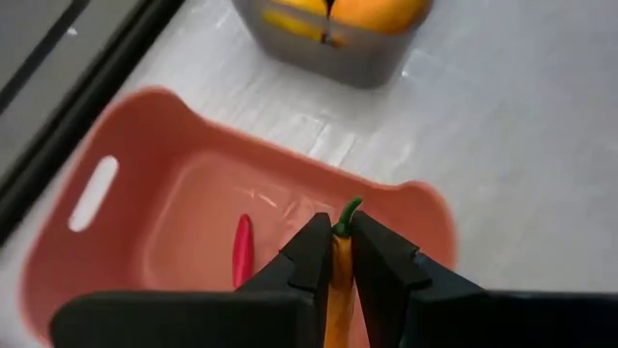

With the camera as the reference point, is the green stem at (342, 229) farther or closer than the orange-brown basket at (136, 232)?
Closer
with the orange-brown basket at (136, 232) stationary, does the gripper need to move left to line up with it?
Yes
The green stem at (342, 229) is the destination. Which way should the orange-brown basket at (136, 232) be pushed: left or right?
Right
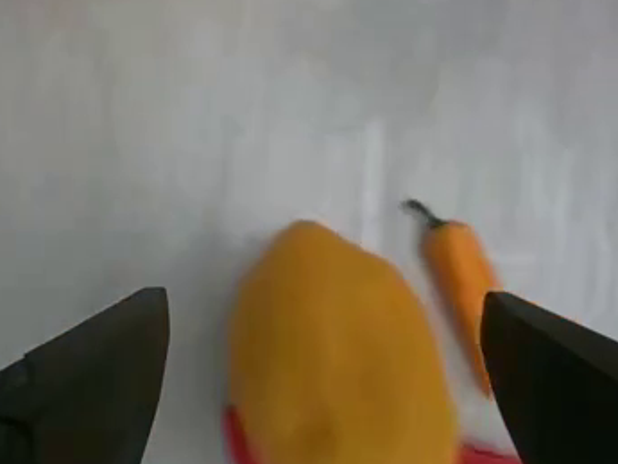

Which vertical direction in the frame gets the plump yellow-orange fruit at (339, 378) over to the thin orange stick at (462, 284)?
Up
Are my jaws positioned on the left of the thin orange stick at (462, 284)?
Yes
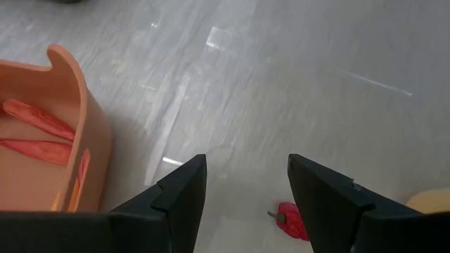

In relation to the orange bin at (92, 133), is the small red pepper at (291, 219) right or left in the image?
Right
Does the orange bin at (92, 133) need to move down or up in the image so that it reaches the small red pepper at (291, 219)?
Down
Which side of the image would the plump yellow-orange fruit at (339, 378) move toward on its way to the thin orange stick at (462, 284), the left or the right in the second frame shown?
Right
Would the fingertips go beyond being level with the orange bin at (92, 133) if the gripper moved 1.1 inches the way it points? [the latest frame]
Yes
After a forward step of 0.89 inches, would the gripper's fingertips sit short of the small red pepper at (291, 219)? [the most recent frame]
Yes
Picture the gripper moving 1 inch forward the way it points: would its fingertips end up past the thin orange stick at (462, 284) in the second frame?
No
